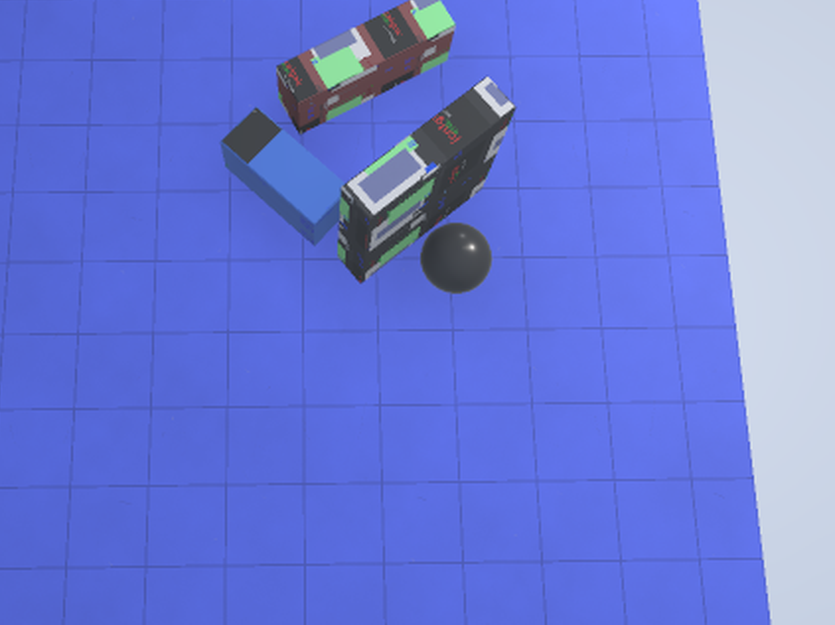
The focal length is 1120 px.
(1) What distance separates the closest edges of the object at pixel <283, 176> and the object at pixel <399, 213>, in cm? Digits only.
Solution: 1.5
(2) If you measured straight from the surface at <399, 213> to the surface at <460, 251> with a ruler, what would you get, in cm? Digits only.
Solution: 6.7
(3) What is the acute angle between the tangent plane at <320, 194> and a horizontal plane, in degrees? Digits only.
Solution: 0
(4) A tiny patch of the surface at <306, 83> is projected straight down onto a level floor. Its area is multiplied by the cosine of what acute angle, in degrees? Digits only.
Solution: 1
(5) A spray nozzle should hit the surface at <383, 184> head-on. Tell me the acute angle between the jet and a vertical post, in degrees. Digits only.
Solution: 0
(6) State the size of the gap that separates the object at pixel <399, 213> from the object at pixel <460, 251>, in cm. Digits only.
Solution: 0.6
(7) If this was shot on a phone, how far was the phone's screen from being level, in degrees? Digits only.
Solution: 14
